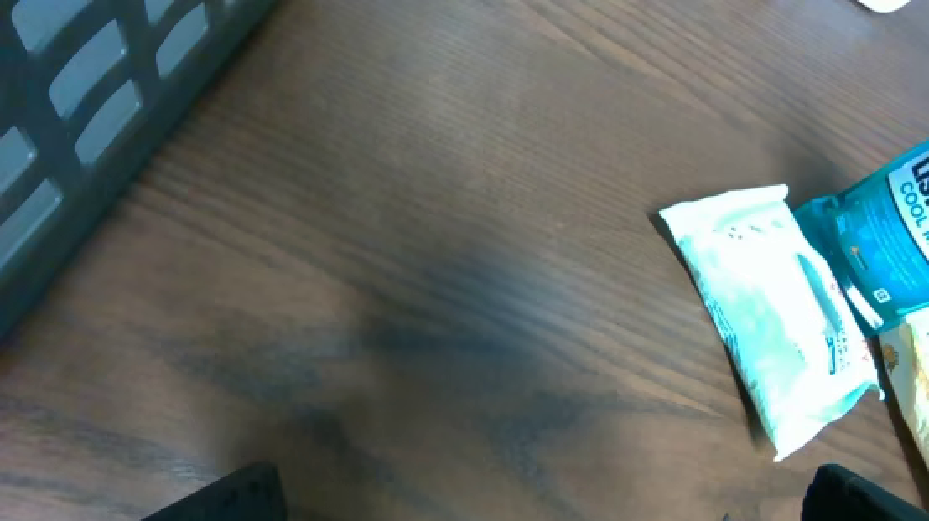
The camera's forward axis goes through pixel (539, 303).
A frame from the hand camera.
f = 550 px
so where's the white wipes pack relative to the camera? x, y, z please, in cm, axes x right, y down, z forward. (10.1, -0.5, 24.0)
